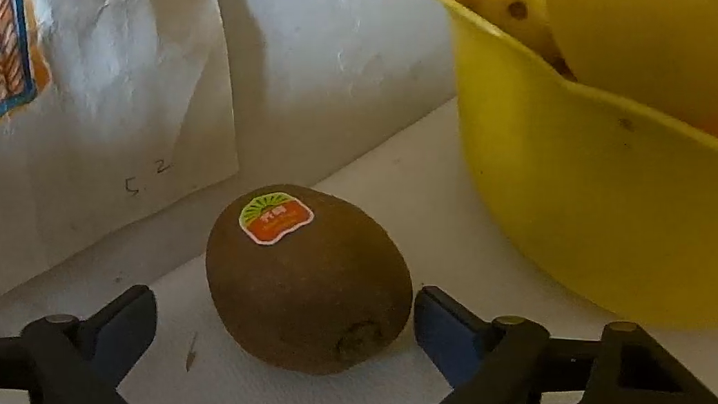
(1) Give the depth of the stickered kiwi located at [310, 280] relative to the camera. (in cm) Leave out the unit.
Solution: 12.9
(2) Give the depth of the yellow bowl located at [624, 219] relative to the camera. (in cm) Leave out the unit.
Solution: 10.6
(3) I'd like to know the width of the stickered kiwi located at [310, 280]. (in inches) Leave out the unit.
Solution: 2.1
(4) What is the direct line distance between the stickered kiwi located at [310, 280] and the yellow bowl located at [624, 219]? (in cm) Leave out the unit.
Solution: 8.1
